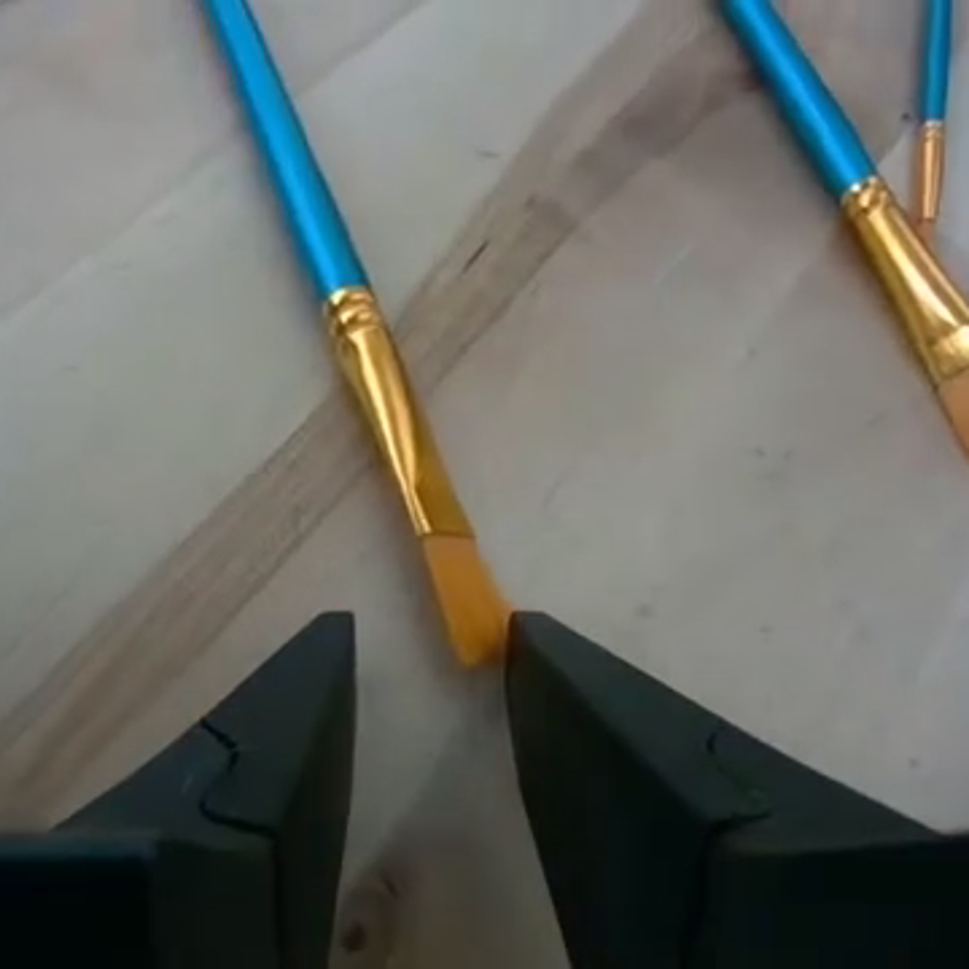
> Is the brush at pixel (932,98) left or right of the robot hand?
For the brush at pixel (932,98), it's right.
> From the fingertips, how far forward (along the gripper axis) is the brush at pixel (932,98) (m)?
Looks like 0.086 m.
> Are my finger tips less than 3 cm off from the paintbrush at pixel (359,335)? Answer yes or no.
no
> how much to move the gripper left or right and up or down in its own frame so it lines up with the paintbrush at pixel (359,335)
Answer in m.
Shift 0.010 m to the left and 0.034 m up.
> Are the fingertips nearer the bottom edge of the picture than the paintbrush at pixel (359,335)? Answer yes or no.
Yes.
